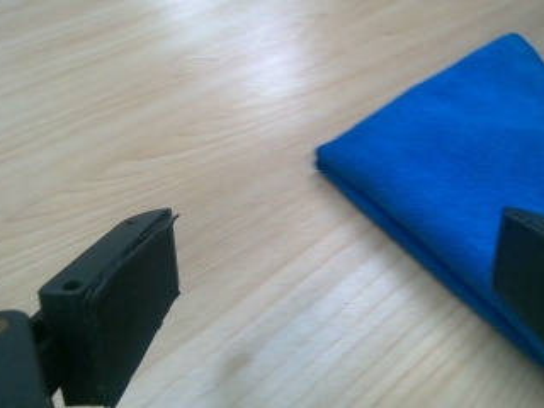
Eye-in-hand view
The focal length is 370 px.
The range from the camera to the point at <301, 56> is 25.5 centimeters.
Looking at the point at <233, 85> and the point at <298, 306>, what sits nearer the lens is the point at <298, 306>.
The depth of the point at <4, 113> is 23.2 centimeters.
The camera depth at the point at <7, 99> is 23.9 centimeters.
The point at <233, 85> and the point at <4, 113> are 13.9 centimeters apart.
A string stretched from the point at <298, 306> to the point at <289, 388> would measure 3.1 centimeters.
In camera coordinates, the point at <289, 388> has a depth of 13.5 centimeters.
